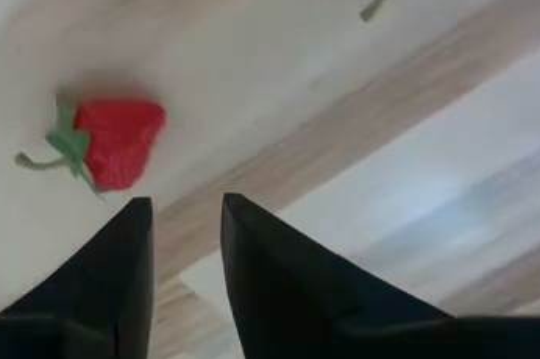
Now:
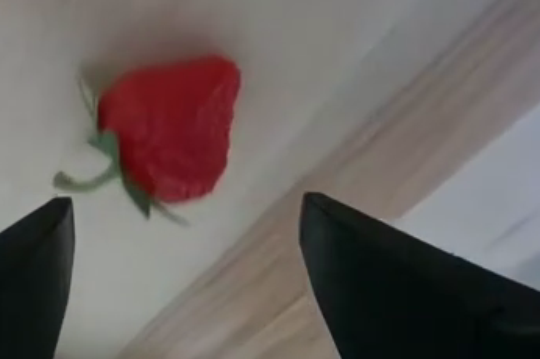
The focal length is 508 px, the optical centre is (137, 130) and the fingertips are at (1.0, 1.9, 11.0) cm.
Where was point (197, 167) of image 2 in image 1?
[128, 170]
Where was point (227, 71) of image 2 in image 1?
[159, 114]
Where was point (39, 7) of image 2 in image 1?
[46, 38]
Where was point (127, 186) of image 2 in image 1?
[75, 172]
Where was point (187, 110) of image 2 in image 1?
[135, 130]
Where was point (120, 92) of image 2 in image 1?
[94, 110]
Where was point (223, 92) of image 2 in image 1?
[155, 127]
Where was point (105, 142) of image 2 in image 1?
[76, 139]
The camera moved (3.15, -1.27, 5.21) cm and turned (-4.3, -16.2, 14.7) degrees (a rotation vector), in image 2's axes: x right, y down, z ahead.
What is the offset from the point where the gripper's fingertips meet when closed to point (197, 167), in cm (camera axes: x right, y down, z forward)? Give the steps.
Match in image 1: (128, 170)
Lens distortion: small
Without the rotation = (128, 170) rotated by (4.3, 16.2, -14.7) degrees = (279, 115)
Parallax in x = 279 - 197 = 82 px
Pixels from centre = 279 - 137 = 142 px
Depth = (focal length · move right - pixels from centre · move ahead) / parallax = (508 · 3.15 - 142 · 5.21) / 82 = (1600.2 - 739.82) / 82 = 860.38 / 82 = 10.5 cm
Right of the camera = (x - centre x) · depth / focal length = (197 - 137) · 10.5 / 508 = 1.2 cm
Down from the camera = (y - centre y) · depth / focal length = (167 - 130) · 10.5 / 508 = 0.8 cm
Offset = (right, down, depth) - fingertips = (1.2, 0.8, 10.5) - (1.0, 1.9, 11.0) = (0.2, -1.1, -0.5) cm
Between the fingers? maybe
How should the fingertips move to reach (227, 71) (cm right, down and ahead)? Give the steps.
Match in image 1: (159, 114)
Lens distortion: small
Without the rotation = (159, 114) rotated by (4.3, 16.2, -14.7) degrees = (297, 49)
Parallax in x = 297 - 227 = 70 px
Pixels from centre = 297 - 137 = 160 px
Depth = (focal length · move right - pixels from centre · move ahead) / parallax = (508 · 3.15 - 160 · 5.21) / 70 = (1600.2 - 833.6) / 70 = 766.6 / 70 = 11.0 cm
Right of the camera = (x - centre x) · depth / focal length = (227 - 137) · 11.0 / 508 = 1.9 cm
Down from the camera = (y - centre y) · depth / focal length = (71 - 130) · 11.0 / 508 = -1.3 cm
Offset = (right, down, depth) - fingertips = (1.9, -1.3, 11.0) - (1.0, 1.9, 11.0) = (0.9, -3.2, 0.0) cm
Between the fingers? no
